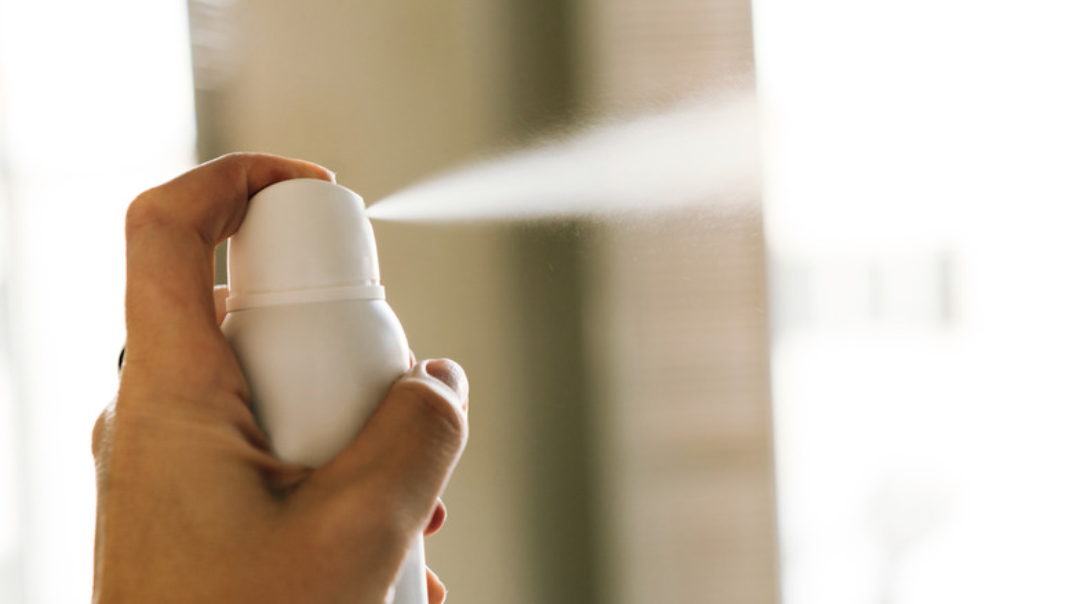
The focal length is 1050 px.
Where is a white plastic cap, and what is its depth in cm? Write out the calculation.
Position in the image: (302, 247)
Edges: (228, 262), (372, 235)
Apparent size = sqrt((372 - 228)^2 + (262 - 235)^2) = 147 px
Actual size ≈ 4.0 cm
Distance from the camera = focal length * actual size / apparent size = 1050 * 4.0 / 147 = 28.6 cm
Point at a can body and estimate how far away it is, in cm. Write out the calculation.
Position in the image: (317, 370)
Edges: (254, 408), (398, 321)
Apparent size = sqrt((398 - 254)^2 + (408 - 321)^2) = 168 px
Actual size ≈ 4.4 cm
Distance from the camera = focal length * actual size / apparent size = 1050 * 4.4 / 168 = 27.5 cm
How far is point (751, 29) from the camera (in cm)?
38.5
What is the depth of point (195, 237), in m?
0.274
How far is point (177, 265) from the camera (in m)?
0.269
